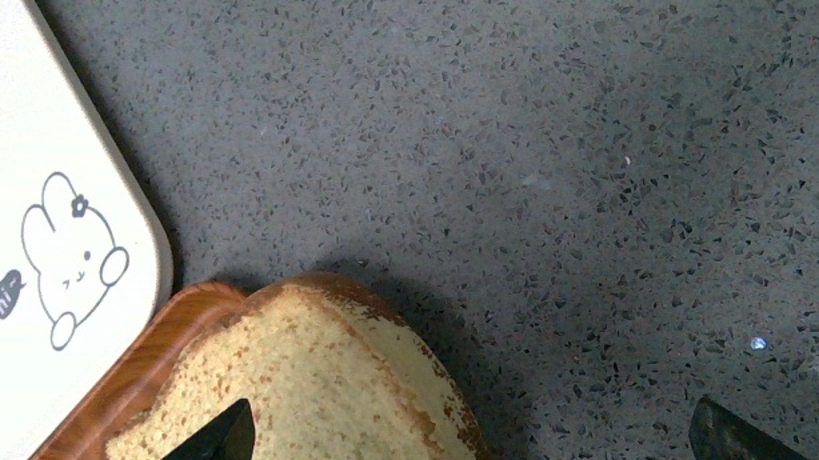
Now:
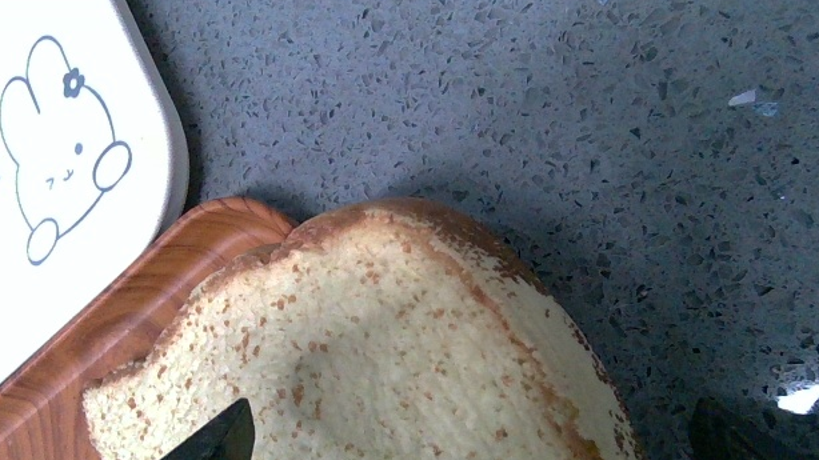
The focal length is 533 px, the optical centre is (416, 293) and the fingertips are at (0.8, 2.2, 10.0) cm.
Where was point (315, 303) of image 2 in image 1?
[260, 350]
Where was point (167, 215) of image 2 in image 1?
[158, 300]
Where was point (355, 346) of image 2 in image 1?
[287, 374]
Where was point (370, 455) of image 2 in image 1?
[305, 447]
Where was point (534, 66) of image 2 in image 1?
[401, 168]
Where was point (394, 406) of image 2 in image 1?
[315, 411]
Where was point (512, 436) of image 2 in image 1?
[382, 417]
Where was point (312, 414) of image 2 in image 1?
[267, 427]
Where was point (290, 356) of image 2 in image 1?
[249, 389]
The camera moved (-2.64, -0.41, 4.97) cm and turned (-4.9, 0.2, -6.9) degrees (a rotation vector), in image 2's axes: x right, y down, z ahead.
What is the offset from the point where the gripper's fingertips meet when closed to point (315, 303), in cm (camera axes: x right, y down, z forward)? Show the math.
In image 1: (260, 350)
Lens distortion: small
With the camera's turn undone = (260, 350) rotated by (4.9, -0.2, 6.9) degrees = (256, 285)
Shift in x = 256 - 315 = -59 px
Pixels from centre = 256 - 416 = -160 px
Depth = (focal length · move right - pixels from centre · move ahead) / shift = (533 · (-2.64) - (-160) · 4.97) / (-59) = (-1407.12 - (-795.2)) / (-59) = -611.92 / (-59) = 10.4 cm
Right of the camera = (x - centre x) · depth / focal length = (315 - 416) · 10.4 / 533 = -2.0 cm
Down from the camera = (y - centre y) · depth / focal length = (303 - 293) · 10.4 / 533 = 0.2 cm
From the fingertips = (right, down, depth) - fingertips = (-2.0, 0.2, 10.4) - (0.8, 2.2, 10.0) = (-2.8, -2.0, 0.4) cm
Between the fingers? maybe
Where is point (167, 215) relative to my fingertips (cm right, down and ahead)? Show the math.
In image 1: (158, 300)
Lens distortion: small
With the camera's turn undone = (158, 300) rotated by (4.9, -0.2, 6.9) degrees = (158, 223)
Shift in x = 158 - 167 = -9 px, too small to triangulate
Depth ≈ 15.8 cm
Right of the camera = (x - centre x) · depth / focal length = (167 - 416) · 15.8 / 533 = -7.4 cm
Down from the camera = (y - centre y) · depth / focal length = (215 - 293) · 15.8 / 533 = -2.3 cm
From the fingertips = (right, down, depth) - fingertips = (-7.4, -2.3, 15.8) - (0.8, 2.2, 10.0) = (-8.2, -4.5, 5.8) cm
Between the fingers? no
